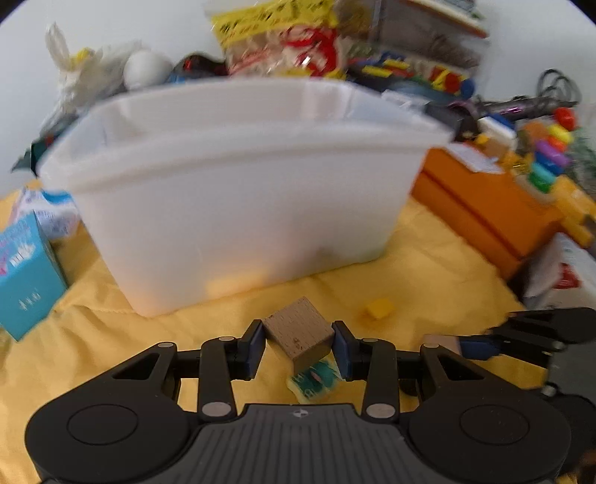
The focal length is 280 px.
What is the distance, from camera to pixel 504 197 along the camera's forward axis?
0.240 metres

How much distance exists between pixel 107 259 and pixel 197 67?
0.437 m

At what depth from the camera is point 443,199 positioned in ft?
1.068

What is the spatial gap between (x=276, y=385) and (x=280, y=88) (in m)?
0.282

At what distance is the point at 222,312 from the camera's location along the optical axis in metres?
0.206

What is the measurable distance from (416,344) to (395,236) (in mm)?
130

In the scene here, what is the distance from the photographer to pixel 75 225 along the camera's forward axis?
24.0 cm

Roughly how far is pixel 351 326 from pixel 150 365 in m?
0.157

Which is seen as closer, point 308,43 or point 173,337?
point 173,337

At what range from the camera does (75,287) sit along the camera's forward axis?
0.621 ft

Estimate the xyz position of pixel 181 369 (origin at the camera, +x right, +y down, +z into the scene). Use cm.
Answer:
(-4.2, 3.8, 9.0)

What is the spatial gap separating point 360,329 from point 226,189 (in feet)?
0.464

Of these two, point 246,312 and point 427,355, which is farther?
point 246,312

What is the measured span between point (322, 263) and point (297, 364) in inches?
4.79

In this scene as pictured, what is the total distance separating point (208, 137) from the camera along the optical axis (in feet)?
0.359

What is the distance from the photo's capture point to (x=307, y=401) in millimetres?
156

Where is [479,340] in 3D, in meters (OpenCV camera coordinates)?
(0.130, 0.054, 0.162)

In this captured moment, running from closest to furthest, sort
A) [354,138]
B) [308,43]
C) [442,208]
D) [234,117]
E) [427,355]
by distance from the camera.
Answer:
1. [427,355]
2. [354,138]
3. [234,117]
4. [442,208]
5. [308,43]

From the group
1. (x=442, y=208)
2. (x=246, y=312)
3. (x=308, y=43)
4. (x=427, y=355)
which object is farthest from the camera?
(x=308, y=43)

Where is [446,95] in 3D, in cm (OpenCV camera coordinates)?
(29.2, -33.3, 41.3)

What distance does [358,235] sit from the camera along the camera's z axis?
0.755 feet

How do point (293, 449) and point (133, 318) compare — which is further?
point (133, 318)

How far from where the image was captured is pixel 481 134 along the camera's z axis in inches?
13.46
